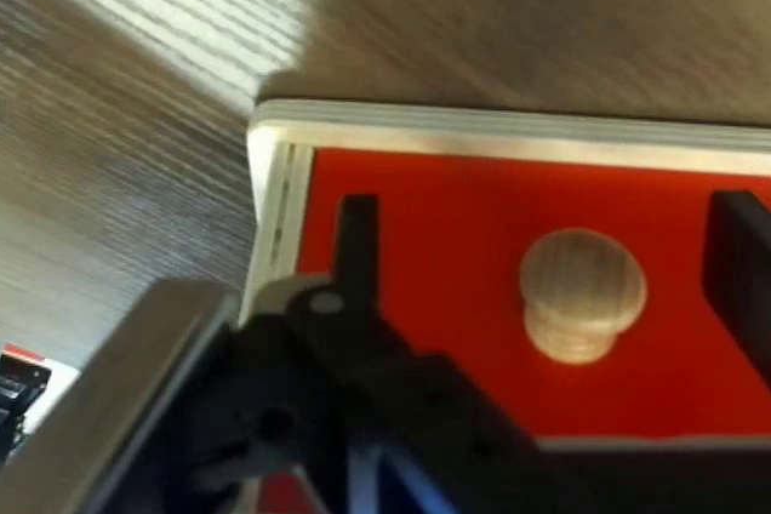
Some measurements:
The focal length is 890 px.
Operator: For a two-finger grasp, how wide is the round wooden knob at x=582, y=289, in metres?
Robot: 0.024
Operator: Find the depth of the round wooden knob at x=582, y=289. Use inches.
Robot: 6.9
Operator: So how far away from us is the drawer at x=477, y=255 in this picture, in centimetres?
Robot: 20.0
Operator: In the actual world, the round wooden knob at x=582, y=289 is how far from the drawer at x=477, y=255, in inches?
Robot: 1.2
